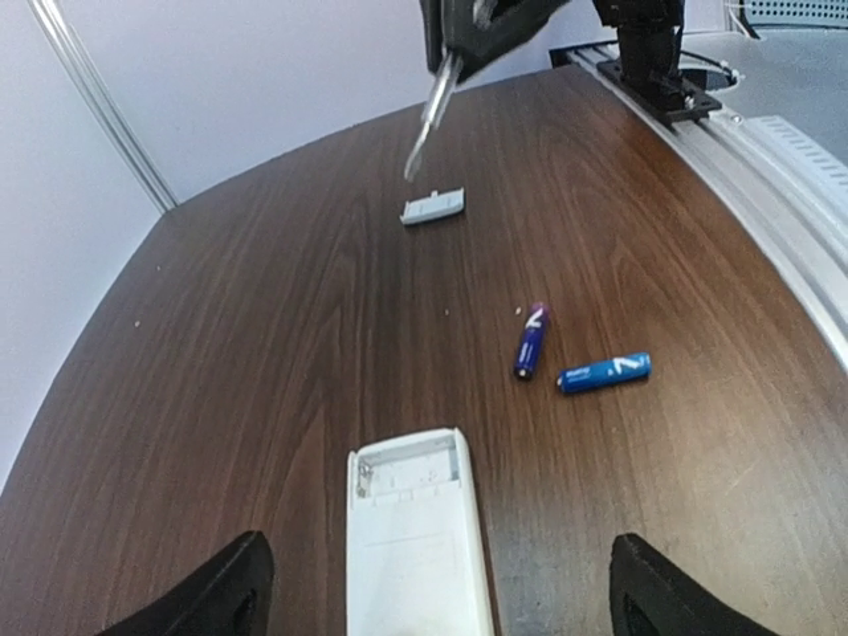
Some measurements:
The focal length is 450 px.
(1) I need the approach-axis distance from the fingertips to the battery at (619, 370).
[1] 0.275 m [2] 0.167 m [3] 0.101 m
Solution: 3
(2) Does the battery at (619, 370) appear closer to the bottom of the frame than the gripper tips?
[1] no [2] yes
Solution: 1
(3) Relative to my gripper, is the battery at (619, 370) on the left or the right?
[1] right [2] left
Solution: 1
